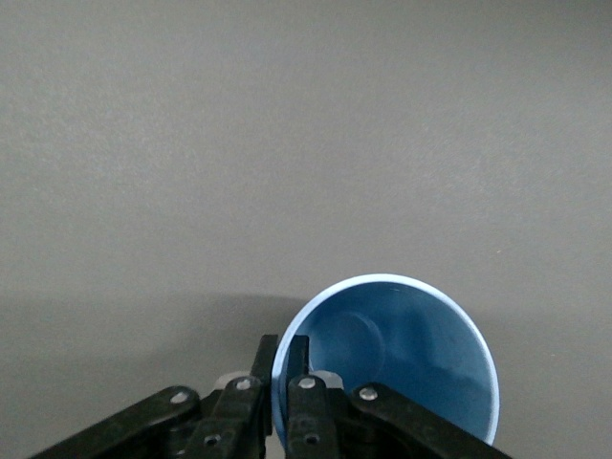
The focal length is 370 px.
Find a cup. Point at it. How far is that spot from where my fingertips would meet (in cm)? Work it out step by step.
Where the fingertips would meet: pixel (285, 373), depth: about 16.4 cm
Cup: pixel (387, 329), depth: about 20.2 cm
Ahead = object depth - fingertip depth = 20.2 - 16.4 = 3.8 cm
Right of the fingertips: about 5.3 cm
Down from the fingertips: about -1.0 cm
Distance = sqrt(ahead^2 + right^2 + down^2) = sqrt(3.8^2 + 5.3^2 + (-1.0)^2) = 6.6 cm
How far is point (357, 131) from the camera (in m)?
0.245
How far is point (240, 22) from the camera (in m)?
0.237
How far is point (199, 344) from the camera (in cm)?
23.3
